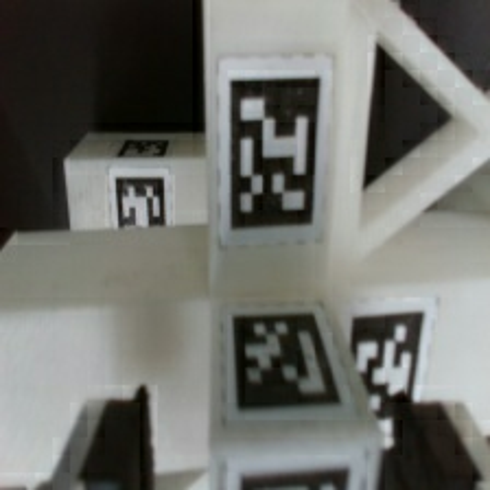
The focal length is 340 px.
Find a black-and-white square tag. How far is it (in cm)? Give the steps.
Pixel: (272, 110)
Endpoints: (222, 150), (327, 150)
Span in pixels = 327 − 222 = 105 px
Actual span ≈ 2.4 cm
Distance = focal length × actual span ÷ span in pixels = 340 × 2.4 ÷ 105 = 7.8 cm
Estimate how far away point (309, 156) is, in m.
0.08
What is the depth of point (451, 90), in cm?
8.9
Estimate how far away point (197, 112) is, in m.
0.17
